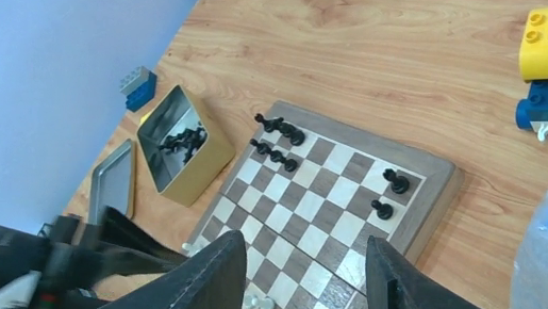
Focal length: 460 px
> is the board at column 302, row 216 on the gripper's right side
No.
